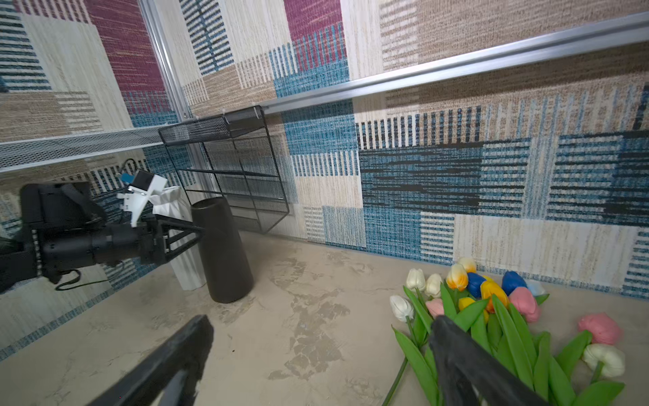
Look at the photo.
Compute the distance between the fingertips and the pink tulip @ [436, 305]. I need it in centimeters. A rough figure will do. Approx. 36 cm.
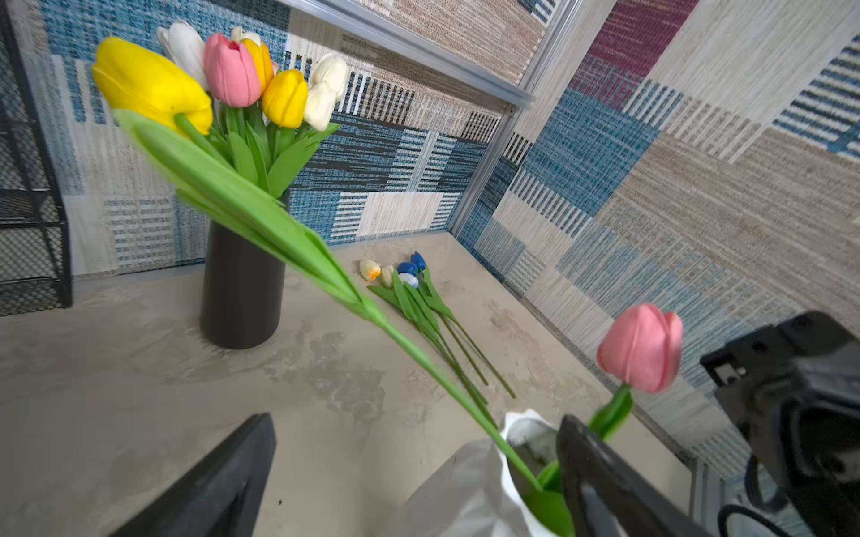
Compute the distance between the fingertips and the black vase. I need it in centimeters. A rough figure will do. Approx. 32 cm.
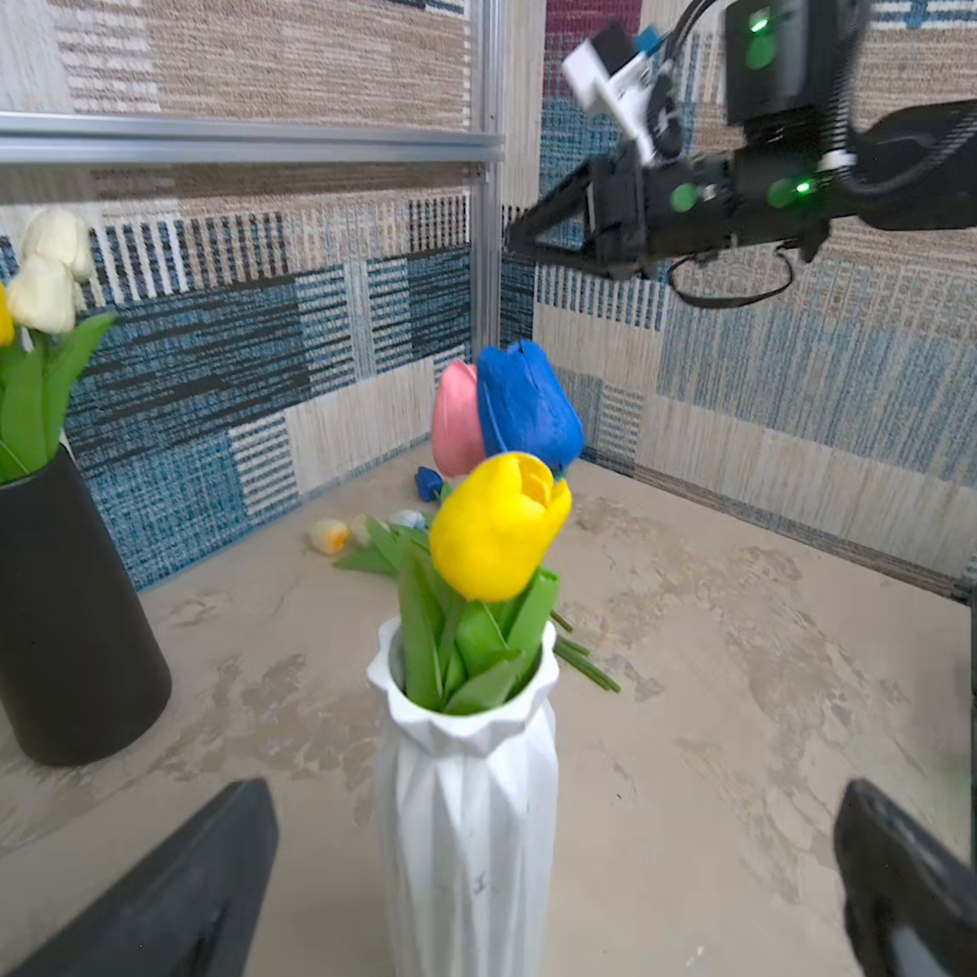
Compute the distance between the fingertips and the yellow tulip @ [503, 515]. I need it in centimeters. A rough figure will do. Approx. 8 cm.
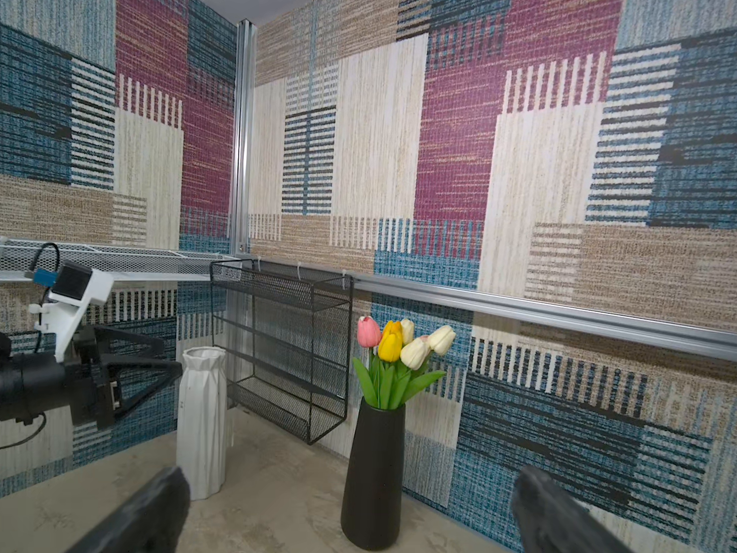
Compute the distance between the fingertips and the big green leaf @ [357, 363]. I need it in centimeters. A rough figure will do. Approx. 43 cm.
